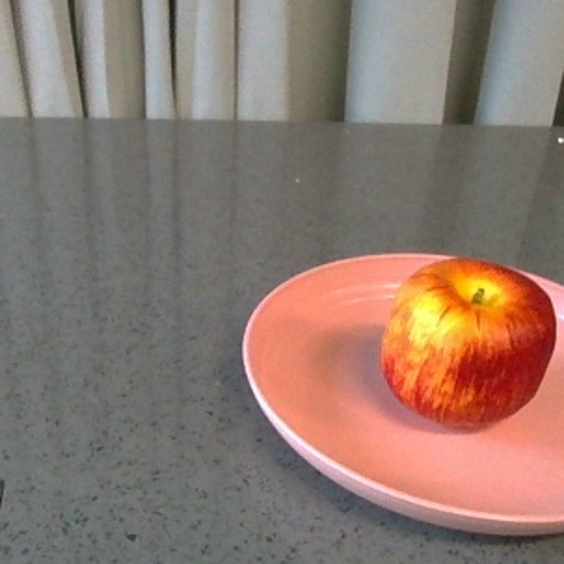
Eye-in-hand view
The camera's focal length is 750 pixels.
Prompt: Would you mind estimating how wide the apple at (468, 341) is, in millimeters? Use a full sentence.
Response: The apple at (468, 341) has a width of 66 millimeters.

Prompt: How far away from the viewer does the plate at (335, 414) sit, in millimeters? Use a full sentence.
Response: The range from the camera to the plate at (335, 414) is 338 millimeters.

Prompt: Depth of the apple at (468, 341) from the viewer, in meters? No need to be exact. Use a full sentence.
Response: The camera sees the apple at (468, 341) at a depth of 0.29 meters.

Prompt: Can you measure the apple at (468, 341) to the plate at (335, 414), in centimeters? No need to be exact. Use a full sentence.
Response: The distance separating the apple at (468, 341) and the plate at (335, 414) is roughly 7 centimeters.

